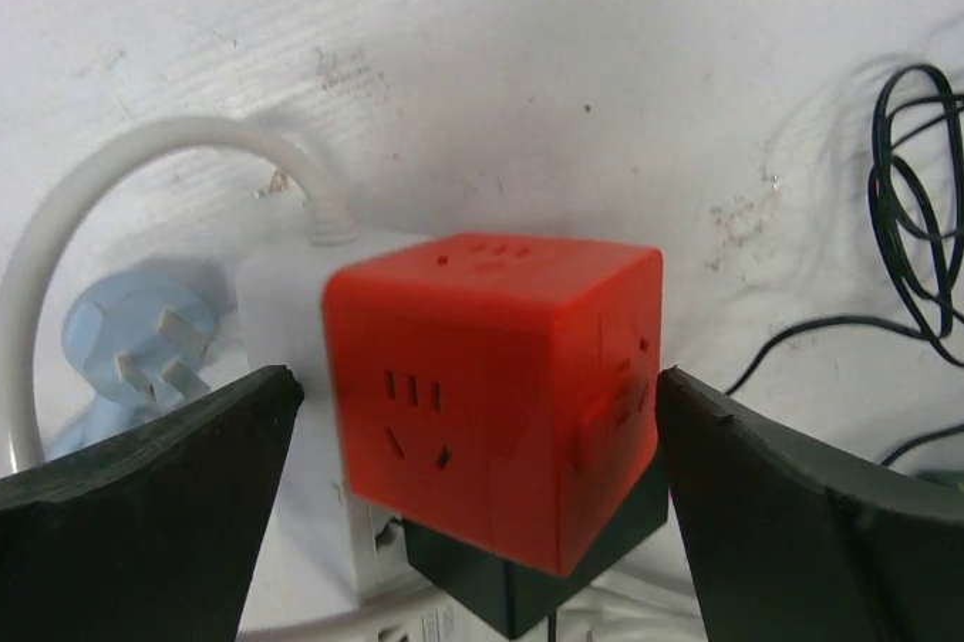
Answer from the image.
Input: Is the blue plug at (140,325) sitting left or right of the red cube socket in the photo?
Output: Left
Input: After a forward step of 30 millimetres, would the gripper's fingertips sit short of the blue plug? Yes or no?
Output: No
